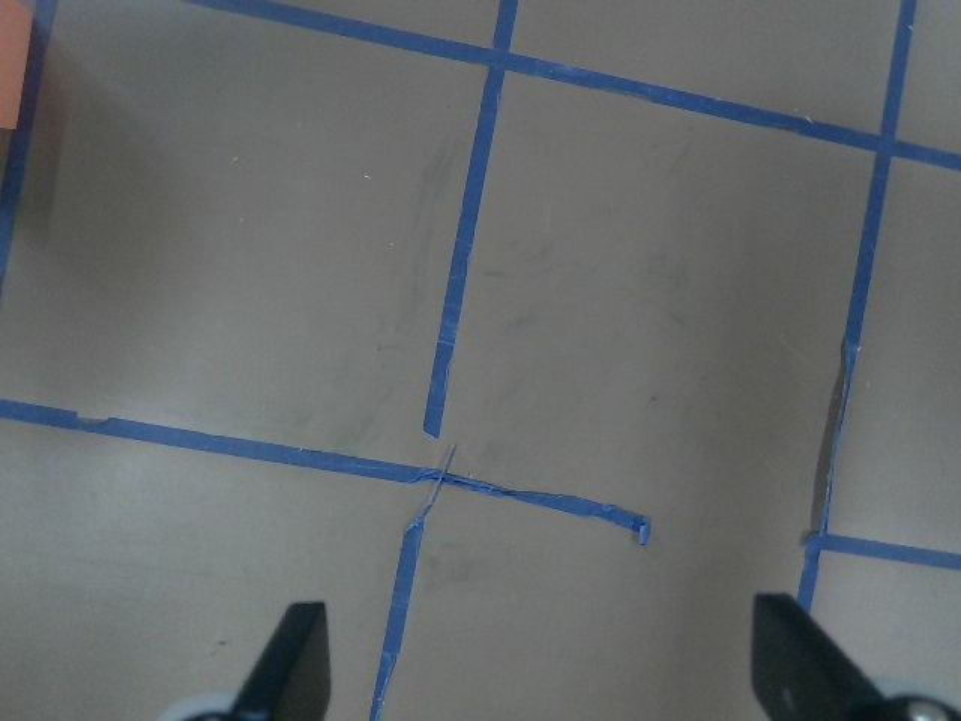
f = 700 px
**Question:** How far must the end effector move forward until its tips are level with the orange block at (11, 30)? Answer in centimetres.
**Answer:** 21.9 cm forward.

**Question:** Across and up/down, how far is the orange block at (11, 30) from where the TCP is pointing? Answer in centimetres.
**Answer:** That's 25.6 cm to the left and 20.5 cm up.

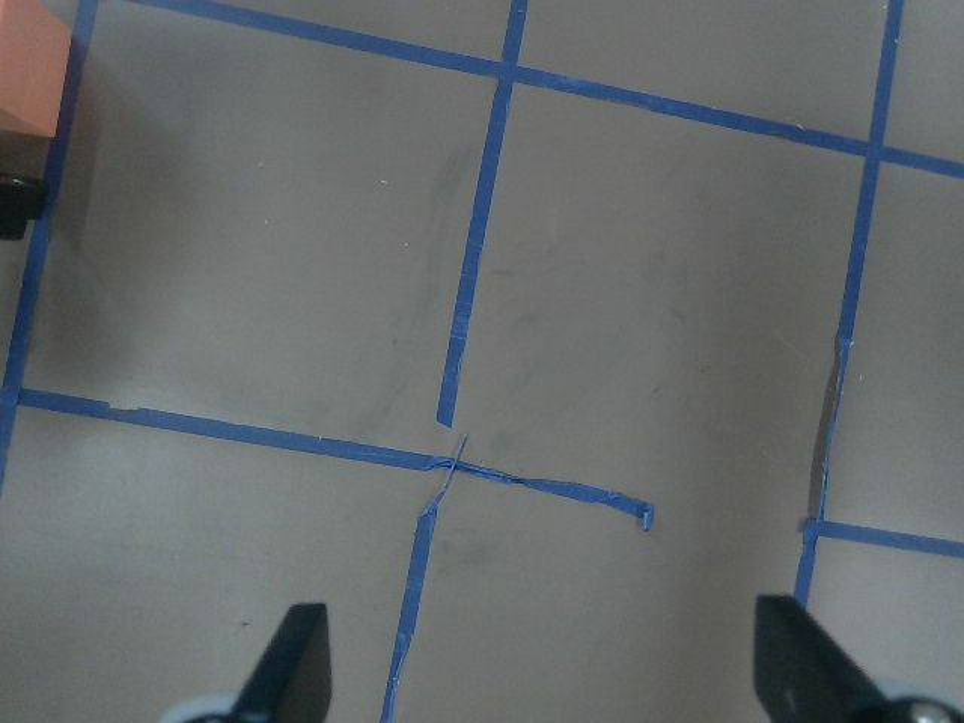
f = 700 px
**Question:** How far must the end effector move forward until its tips are level with the orange block at (35, 38)? Answer in centimetres.
**Answer:** 22.9 cm forward.

**Question:** Across and up/down, how far is the orange block at (35, 38) from where the TCP is pointing? Answer in centimetres.
**Answer:** That's 25.0 cm to the left and 20.4 cm up.

